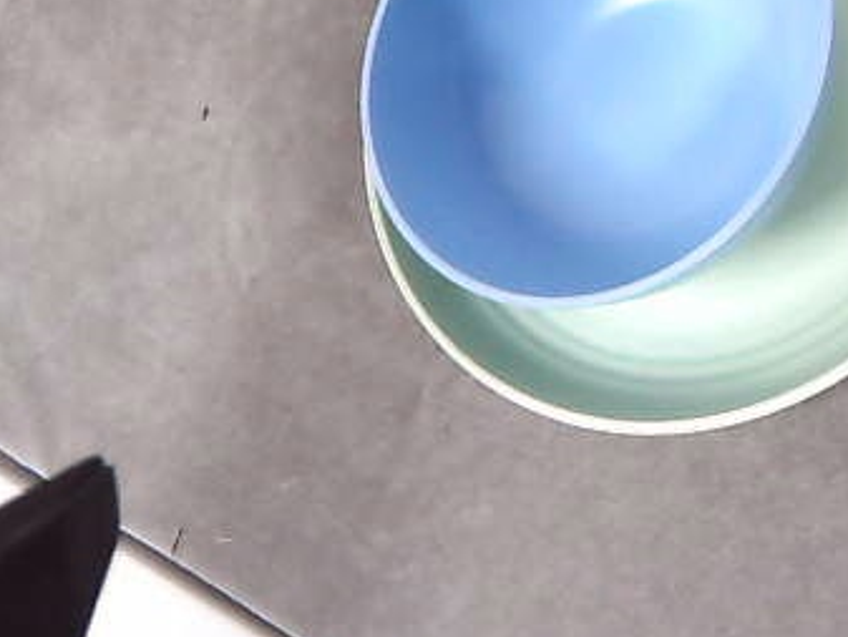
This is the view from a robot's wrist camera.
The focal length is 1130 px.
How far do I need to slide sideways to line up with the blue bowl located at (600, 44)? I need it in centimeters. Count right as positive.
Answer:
+2.1
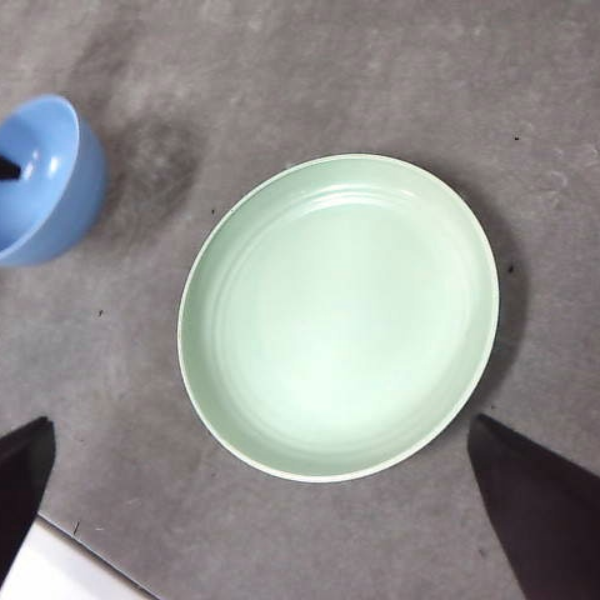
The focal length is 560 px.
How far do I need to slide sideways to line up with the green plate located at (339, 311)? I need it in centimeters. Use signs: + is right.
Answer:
+4.8
